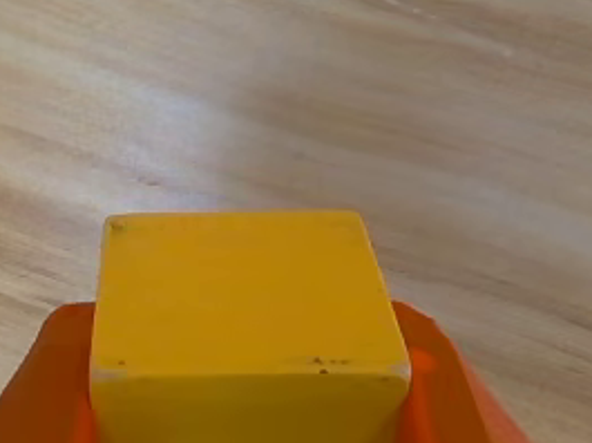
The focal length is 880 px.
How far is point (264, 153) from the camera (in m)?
0.222
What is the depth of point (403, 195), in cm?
22.0
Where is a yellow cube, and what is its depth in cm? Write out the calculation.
Location: (251, 376)
Opposite edges: (90, 383), (407, 375)
Size in the image = √((407 - 90)² + (383 - 375)²) = 317 px
Real size ≈ 4.2 cm
Depth = focal length · real size / size in the image = 880 · 4.2 / 317 = 11.7 cm
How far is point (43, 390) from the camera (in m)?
0.120
